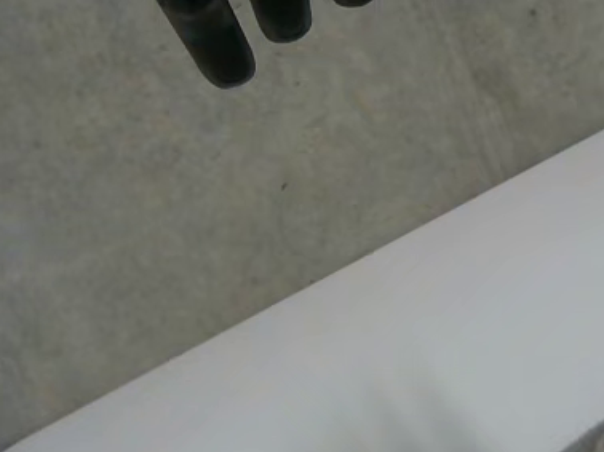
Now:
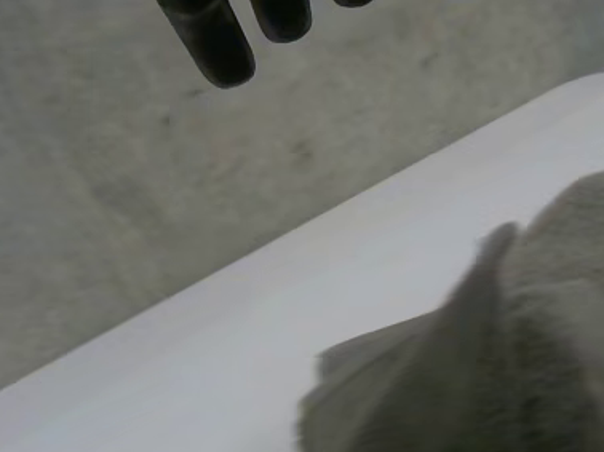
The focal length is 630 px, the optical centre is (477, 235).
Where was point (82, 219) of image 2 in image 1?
[463, 99]
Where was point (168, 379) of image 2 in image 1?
[588, 240]
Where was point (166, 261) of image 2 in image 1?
[520, 141]
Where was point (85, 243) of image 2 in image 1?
[464, 120]
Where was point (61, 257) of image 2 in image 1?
[446, 131]
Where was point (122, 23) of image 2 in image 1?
out of view
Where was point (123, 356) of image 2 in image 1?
[515, 219]
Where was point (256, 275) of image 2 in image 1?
out of view
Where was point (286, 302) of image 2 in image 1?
out of view
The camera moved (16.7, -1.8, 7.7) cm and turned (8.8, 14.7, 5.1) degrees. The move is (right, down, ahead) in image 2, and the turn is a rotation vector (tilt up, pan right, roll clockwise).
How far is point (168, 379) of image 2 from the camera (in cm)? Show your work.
In image 1: (588, 240)
Lens distortion: small
Without the rotation = (588, 240) rotated by (-8.8, -14.7, -5.1) degrees = (430, 335)
Shift in x = 430 − 168 = 262 px
Pixels from centre = 430 − 477 = -47 px
Depth = (focal length × move right − pixels from centre × move ahead) / shift = (630 × 16.7 − (-47) × 7.7) / 262 = (10521 − (-361.9)) / 262 = 10882.9 / 262 = 41.5 cm
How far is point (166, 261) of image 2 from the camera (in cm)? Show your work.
In image 1: (520, 141)
Lens distortion: small
Without the rotation = (520, 141) rotated by (-8.8, -14.7, -5.1) degrees = (353, 242)
Shift in x = 353 − 166 = 187 px
Pixels from centre = 353 − 477 = -124 px
Depth = (focal length × move right − pixels from centre × move ahead) / shift = (630 × 16.7 − (-124) × 7.7) / 187 = (10521 − (-954.8)) / 187 = 11475.8 / 187 = 61.4 cm
